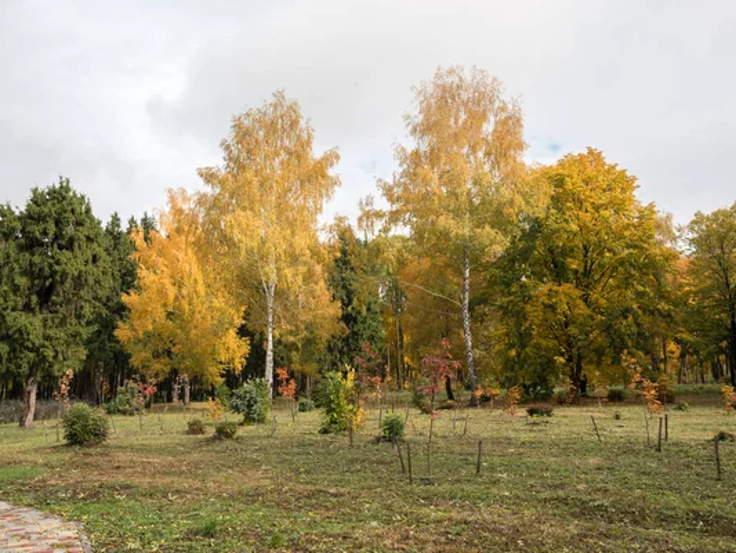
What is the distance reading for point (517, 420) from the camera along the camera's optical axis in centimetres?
1793

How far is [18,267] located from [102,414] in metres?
11.4

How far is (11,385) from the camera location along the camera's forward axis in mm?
40298

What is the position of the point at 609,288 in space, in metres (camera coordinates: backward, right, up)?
(-26.48, 11.55, -0.56)

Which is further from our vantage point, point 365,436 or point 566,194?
point 566,194

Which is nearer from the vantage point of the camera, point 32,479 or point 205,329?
point 32,479

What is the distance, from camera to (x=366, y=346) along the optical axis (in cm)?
1777

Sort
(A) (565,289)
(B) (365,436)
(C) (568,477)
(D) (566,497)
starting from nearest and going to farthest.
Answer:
(D) (566,497)
(C) (568,477)
(B) (365,436)
(A) (565,289)

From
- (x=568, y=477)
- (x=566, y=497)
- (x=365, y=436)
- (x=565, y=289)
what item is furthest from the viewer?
(x=565, y=289)

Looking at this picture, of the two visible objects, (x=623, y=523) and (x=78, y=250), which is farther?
(x=78, y=250)

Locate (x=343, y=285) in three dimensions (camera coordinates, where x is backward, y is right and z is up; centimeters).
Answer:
(-4100, -188, -67)

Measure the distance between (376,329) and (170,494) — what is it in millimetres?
34002

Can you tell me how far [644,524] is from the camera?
246 inches

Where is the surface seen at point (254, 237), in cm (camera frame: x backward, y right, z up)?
(-2353, -490, 170)

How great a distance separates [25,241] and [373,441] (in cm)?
1879

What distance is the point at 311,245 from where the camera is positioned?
25142mm

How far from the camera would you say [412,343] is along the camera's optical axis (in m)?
32.4

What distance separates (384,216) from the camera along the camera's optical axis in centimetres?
2450

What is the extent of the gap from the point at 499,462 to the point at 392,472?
2110 millimetres

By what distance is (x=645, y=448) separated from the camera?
11.5m

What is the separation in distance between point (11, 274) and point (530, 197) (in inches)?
875

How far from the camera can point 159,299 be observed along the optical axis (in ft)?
98.2

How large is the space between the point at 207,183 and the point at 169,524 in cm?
2078
